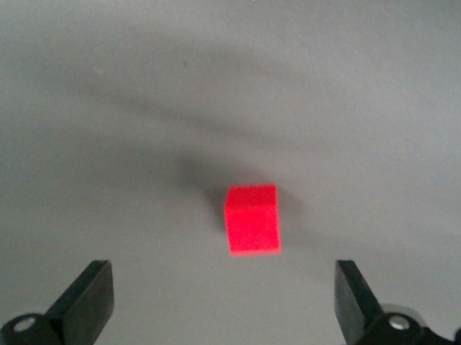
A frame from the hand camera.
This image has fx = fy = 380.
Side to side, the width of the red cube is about 36 mm.
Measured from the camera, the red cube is 252 mm away.
